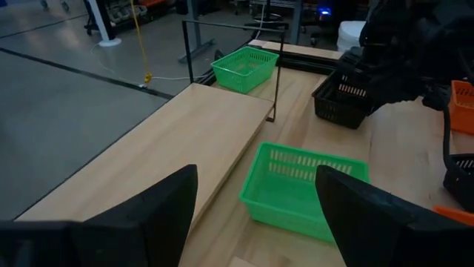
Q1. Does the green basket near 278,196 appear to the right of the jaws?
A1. yes

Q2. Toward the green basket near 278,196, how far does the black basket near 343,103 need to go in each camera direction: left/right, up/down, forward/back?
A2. left: 15.0 centimetres, down: 15.4 centimetres, back: 12.3 centimetres

